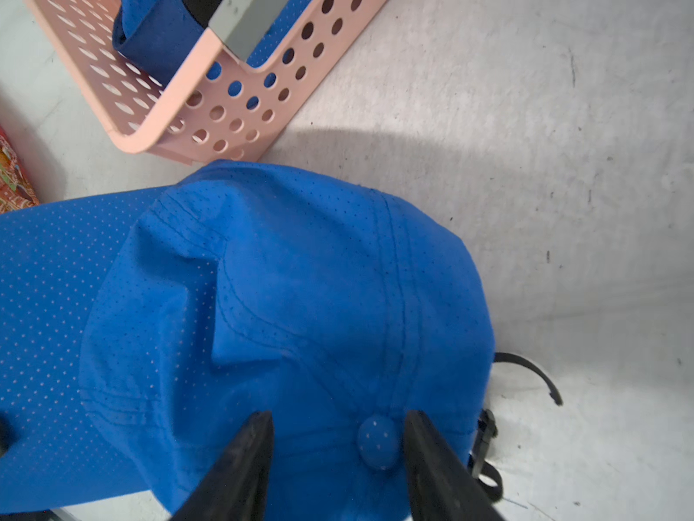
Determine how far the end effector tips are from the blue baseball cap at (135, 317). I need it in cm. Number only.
8.4
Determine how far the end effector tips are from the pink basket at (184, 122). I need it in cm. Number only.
14.0
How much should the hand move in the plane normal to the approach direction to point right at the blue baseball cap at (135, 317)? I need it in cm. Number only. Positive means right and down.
(-7.7, -2.0)
